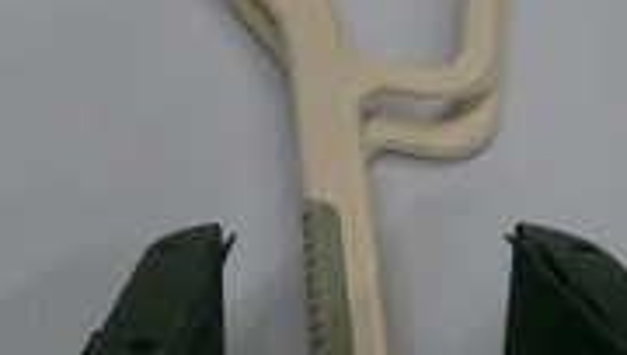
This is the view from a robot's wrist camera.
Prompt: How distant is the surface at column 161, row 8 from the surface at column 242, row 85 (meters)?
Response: Roughly 0.024 meters.

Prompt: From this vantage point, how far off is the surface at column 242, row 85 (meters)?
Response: 0.141 meters, roughly.

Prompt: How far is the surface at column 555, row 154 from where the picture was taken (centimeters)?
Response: That's 13.8 centimeters.

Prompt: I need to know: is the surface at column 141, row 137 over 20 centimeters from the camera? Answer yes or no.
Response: No

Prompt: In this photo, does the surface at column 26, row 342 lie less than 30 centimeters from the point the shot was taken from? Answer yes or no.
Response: Yes

